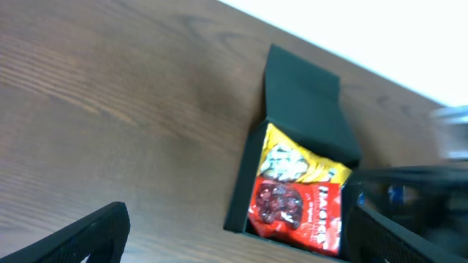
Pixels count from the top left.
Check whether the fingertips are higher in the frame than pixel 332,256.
yes
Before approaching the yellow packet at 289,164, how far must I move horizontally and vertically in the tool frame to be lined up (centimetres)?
9.1 cm right / 15.3 cm down
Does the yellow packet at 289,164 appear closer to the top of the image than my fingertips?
yes
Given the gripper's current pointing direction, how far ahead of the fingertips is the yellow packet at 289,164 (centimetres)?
26.5 cm
